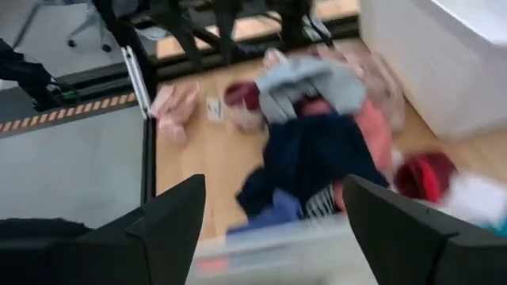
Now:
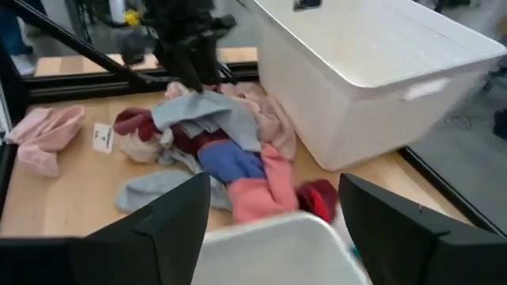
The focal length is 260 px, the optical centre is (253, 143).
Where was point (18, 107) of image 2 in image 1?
[151, 85]
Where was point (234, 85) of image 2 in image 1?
[332, 47]
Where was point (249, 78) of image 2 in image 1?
[347, 34]
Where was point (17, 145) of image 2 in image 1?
[155, 119]
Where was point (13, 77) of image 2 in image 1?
[146, 60]
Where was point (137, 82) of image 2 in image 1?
[237, 54]
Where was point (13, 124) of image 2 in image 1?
[150, 101]
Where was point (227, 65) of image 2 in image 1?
[324, 23]
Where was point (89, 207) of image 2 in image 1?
[212, 169]
